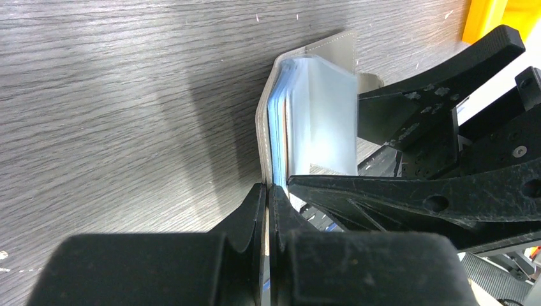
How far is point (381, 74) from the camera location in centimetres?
29.2

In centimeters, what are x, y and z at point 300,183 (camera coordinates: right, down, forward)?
(1.7, 1.7, 15.9)

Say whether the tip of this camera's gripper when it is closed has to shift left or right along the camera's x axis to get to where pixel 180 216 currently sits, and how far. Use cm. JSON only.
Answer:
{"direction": "left", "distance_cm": 5.2}

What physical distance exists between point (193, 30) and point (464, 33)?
0.49 m

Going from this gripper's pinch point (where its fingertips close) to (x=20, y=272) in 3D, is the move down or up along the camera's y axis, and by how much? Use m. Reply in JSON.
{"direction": "down", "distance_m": 0.033}

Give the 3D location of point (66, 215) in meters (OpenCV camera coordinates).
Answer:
(-0.092, 0.028, 0.122)

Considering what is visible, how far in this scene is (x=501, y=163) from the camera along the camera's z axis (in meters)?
0.13

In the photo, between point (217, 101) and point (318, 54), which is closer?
point (217, 101)

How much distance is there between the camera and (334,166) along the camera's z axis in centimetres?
20.9

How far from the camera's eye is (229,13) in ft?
0.47

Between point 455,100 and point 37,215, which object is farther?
point 455,100

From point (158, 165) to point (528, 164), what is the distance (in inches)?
6.36

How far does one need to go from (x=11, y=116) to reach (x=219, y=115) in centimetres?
9.0

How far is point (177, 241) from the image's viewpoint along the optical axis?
0.109ft

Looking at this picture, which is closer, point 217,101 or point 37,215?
point 37,215

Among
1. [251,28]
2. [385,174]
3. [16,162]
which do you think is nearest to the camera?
[16,162]

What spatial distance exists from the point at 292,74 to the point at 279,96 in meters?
0.03

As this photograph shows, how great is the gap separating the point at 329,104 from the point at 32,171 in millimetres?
161

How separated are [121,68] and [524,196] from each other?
165mm

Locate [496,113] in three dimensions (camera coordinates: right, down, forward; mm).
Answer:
(136, -24, 163)

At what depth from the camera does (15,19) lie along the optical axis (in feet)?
0.30

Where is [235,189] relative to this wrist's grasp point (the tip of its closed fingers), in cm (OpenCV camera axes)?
(-2.2, 0.7, 4.6)

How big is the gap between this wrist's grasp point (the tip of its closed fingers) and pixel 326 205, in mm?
42

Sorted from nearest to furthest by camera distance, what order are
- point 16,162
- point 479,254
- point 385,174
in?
point 16,162 < point 479,254 < point 385,174

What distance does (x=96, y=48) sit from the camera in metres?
0.11

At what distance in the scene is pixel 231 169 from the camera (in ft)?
0.61

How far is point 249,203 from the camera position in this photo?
0.357ft
